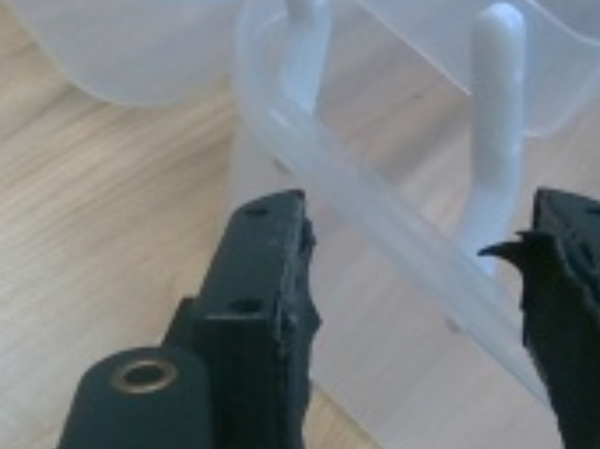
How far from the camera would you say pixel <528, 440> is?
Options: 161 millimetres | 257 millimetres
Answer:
257 millimetres
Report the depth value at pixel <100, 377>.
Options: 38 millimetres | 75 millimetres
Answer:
75 millimetres
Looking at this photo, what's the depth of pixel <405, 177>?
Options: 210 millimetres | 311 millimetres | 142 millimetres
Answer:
311 millimetres
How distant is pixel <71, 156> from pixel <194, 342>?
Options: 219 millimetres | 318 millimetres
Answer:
219 millimetres
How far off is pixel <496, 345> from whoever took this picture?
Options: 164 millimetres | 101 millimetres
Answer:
164 millimetres
